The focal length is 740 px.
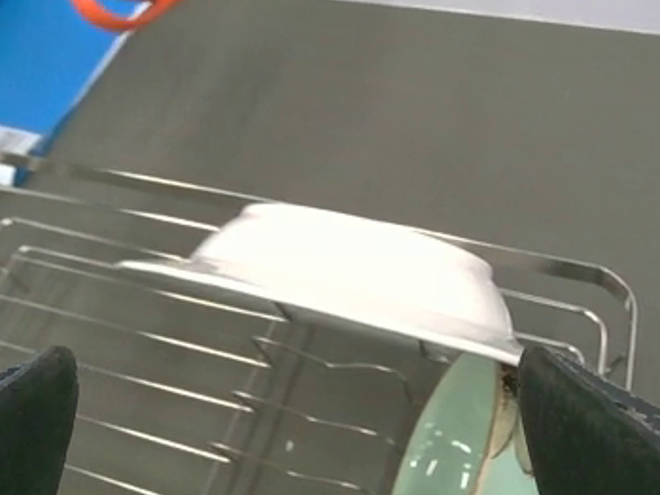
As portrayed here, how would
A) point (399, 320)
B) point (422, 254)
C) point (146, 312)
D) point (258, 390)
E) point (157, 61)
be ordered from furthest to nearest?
point (157, 61)
point (146, 312)
point (258, 390)
point (422, 254)
point (399, 320)

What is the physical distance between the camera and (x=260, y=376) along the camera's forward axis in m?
0.46

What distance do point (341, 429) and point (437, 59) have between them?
0.32 meters

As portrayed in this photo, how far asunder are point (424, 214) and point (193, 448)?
220 mm

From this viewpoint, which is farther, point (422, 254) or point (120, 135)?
point (120, 135)

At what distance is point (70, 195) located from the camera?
55.9 cm

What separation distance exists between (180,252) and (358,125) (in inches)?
6.62

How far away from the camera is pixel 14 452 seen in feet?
0.38

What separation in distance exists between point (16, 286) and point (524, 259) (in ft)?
1.15

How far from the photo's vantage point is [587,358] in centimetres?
44.6

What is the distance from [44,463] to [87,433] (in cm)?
34.0

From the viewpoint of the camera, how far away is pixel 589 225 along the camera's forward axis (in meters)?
0.50

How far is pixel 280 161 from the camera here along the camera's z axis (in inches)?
21.96

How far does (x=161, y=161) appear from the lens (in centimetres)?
56.9

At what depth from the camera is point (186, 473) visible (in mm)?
426

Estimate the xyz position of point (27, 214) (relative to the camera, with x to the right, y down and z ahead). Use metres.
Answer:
(-0.227, -0.025, 0.552)

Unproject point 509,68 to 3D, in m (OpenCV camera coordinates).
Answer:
(0.142, -0.142, 0.592)

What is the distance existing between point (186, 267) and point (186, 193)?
0.929ft

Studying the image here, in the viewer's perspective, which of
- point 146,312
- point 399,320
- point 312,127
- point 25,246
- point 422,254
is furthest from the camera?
point 312,127

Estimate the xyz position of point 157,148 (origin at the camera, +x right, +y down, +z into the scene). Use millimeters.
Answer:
(-134, -77, 578)

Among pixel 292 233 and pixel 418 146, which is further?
pixel 418 146

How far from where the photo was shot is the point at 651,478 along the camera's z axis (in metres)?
0.09

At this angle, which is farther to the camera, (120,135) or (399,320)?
(120,135)
